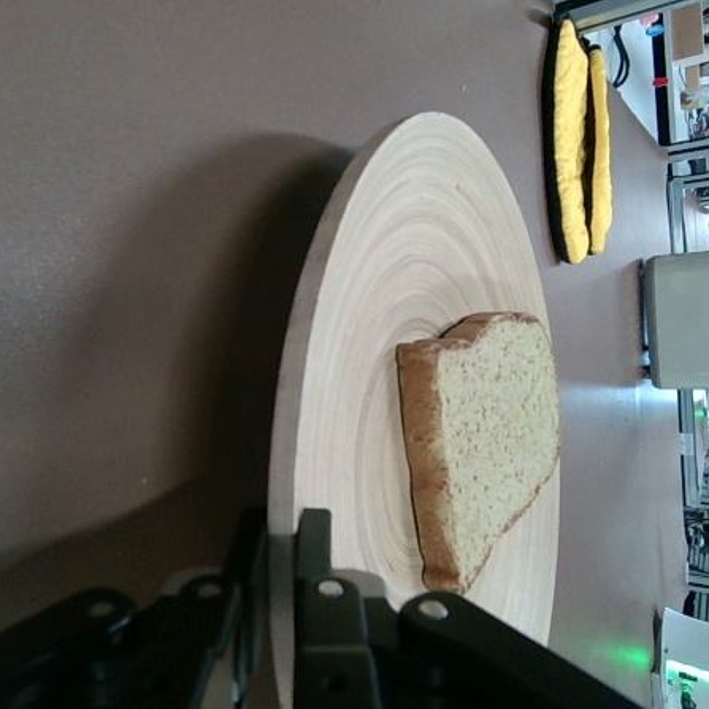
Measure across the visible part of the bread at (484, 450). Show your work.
Actual span ~ 11.2 cm
Endpoints: (471, 316), (494, 545)
Span in pixels = sqrt((494 - 471)**2 + (545 - 316)**2) = 230 px
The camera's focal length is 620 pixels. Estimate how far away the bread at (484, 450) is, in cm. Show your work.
Depth = focal length * actual span / span in pixels = 620 * 11.2 / 230 = 30.2 cm
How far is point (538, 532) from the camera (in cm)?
35.9
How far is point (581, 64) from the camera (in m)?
0.63
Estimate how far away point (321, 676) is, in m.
0.09
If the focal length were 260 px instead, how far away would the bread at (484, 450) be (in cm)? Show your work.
Depth = focal length * actual span / span in pixels = 260 * 11.2 / 230 = 12.7 cm
